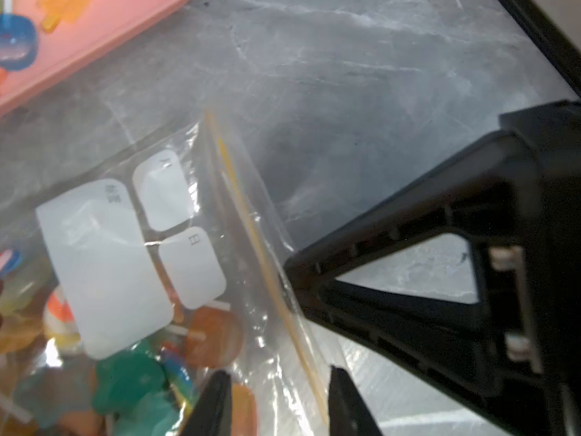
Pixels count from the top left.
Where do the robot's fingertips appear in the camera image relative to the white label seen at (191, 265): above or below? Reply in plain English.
The robot's fingertips appear below the white label seen at (191, 265) in the camera image.

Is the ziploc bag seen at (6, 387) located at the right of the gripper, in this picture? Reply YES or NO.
NO

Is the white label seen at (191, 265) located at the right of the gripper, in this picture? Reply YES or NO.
NO

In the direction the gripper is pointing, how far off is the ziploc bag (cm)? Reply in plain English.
The ziploc bag lies ahead of the gripper tips, along the gripper axis, by 0.5 centimeters.

